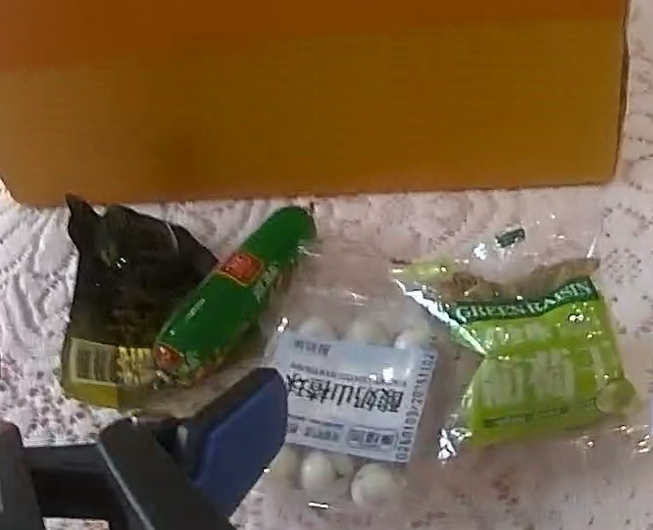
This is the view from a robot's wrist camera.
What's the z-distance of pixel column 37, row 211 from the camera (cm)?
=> 35.9 centimetres
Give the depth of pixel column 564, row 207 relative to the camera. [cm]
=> 28.7 centimetres
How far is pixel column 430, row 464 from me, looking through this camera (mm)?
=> 221 millimetres
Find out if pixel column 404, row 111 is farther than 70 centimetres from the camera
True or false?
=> false
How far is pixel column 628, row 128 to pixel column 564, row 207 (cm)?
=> 6.2 centimetres
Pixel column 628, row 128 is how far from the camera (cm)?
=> 31.2 centimetres
